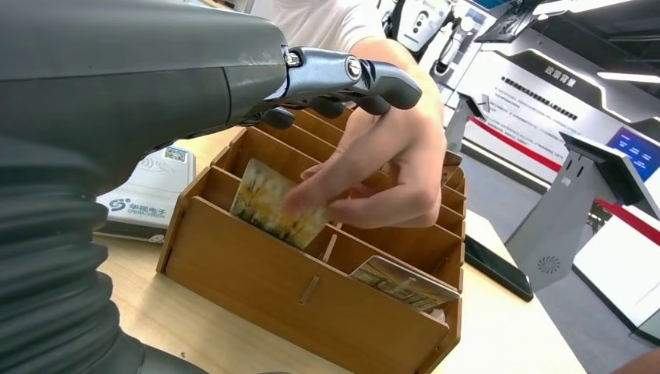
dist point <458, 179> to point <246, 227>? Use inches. Looks like 7.9 in.
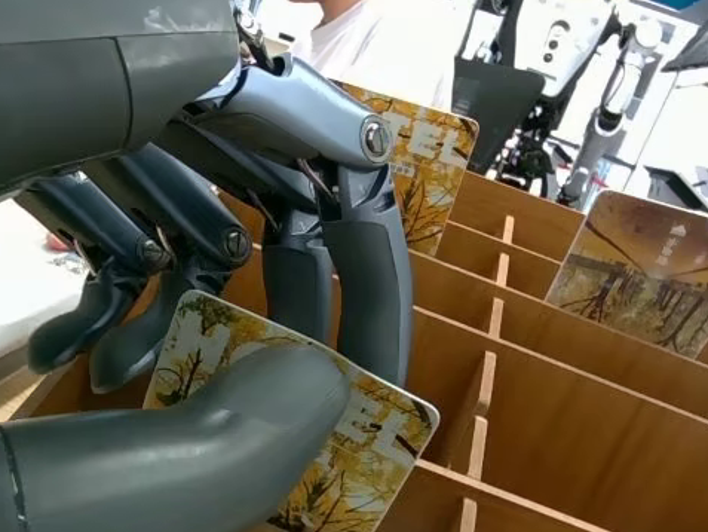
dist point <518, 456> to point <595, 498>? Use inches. Looks like 1.0 in.
